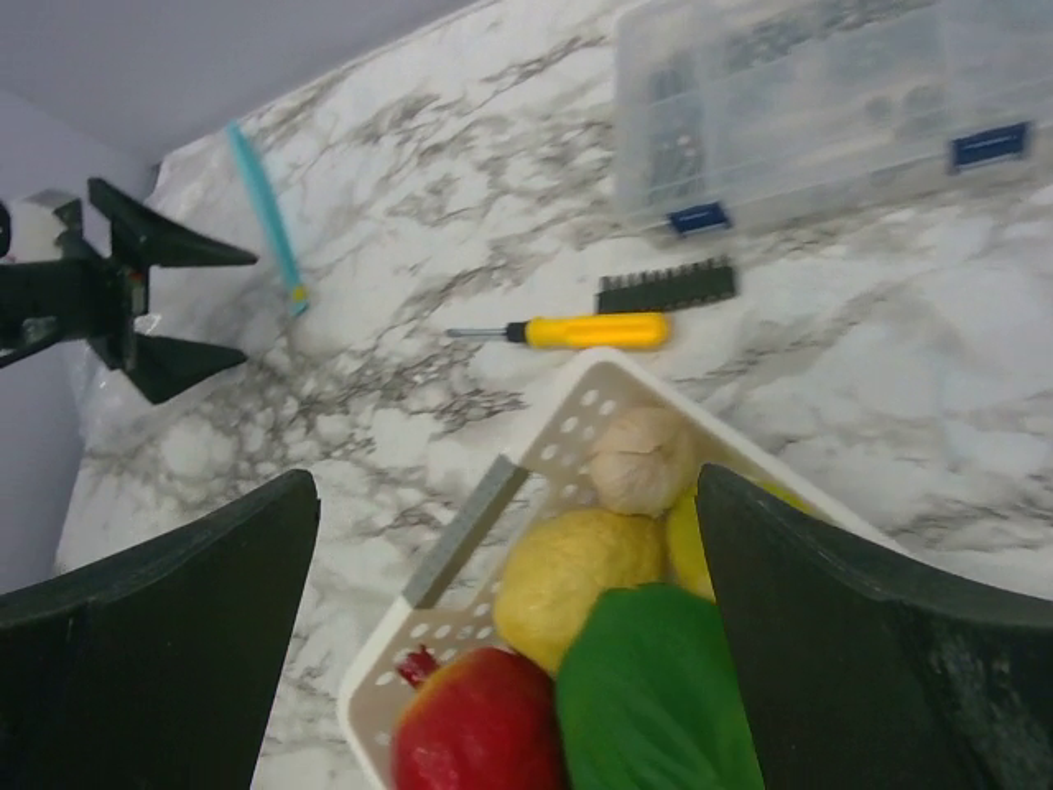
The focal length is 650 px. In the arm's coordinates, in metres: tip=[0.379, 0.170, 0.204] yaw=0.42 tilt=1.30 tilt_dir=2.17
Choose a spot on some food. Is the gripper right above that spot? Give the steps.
Food: pixel (576, 555)
Going straight down, the gripper lands at: (736, 563)
Offset right in the picture ≈ -0.050 m
Offset up in the picture ≈ 0.001 m
Picture right, in the arm's axes = (cos(yaw), sin(yaw)) = (cos(0.42), sin(0.42)) = (0.913, 0.408)
Picture up, in the arm's axes = (-sin(yaw), cos(yaw)) = (-0.408, 0.913)
Move = offset right × picture right + offset up × picture up = -0.050 × (0.913, 0.408) + 0.001 × (-0.408, 0.913) = (-0.046, -0.019) m
Target = tip + move = (0.379, 0.170) + (-0.046, -0.019) = (0.333, 0.151) m
Length of the move = √((-0.046)² + (-0.019)²) = 0.050 m
Lined up (within 0.02 m)? 0.050 ≥ 0.02, so no
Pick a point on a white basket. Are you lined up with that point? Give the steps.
White basket: pixel (601, 385)
Going straight down, the gripper lands at: (736, 563)
Offset right in the picture ≈ -0.029 m
Offset up in the picture ≈ 0.069 m
Picture right, in the arm's axes = (cos(yaw), sin(yaw)) = (cos(0.42), sin(0.42)) = (0.913, 0.408)
Picture up, in the arm's axes = (-sin(yaw), cos(yaw)) = (-0.408, 0.913)
Move = offset right × picture right + offset up × picture up = -0.029 × (0.913, 0.408) + 0.069 × (-0.408, 0.913) = (-0.055, 0.051) m
Target = tip + move = (0.379, 0.170) + (-0.055, 0.051) = (0.324, 0.221) m
Length of the move = √((-0.055)² + 0.051²) = 0.075 m
Lined up (within 0.02 m)? 0.075 ≥ 0.02, so no
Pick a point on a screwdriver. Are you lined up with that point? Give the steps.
Screwdriver: pixel (627, 329)
Going straight down, the gripper lands at: (736, 563)
Offset right in the picture ≈ -0.037 m
Offset up in the picture ≈ 0.121 m
Picture right, in the arm's axes = (cos(yaw), sin(yaw)) = (cos(0.42), sin(0.42)) = (0.913, 0.408)
Picture up, in the arm's axes = (-sin(yaw), cos(yaw)) = (-0.408, 0.913)
Move = offset right × picture right + offset up × picture up = -0.037 × (0.913, 0.408) + 0.121 × (-0.408, 0.913) = (-0.083, 0.095) m
Target = tip + move = (0.379, 0.170) + (-0.083, 0.095) = (0.296, 0.265) m
Length of the move = √((-0.083)² + 0.095²) = 0.126 m
Lined up (within 0.02 m)? 0.126 ≥ 0.02, so no
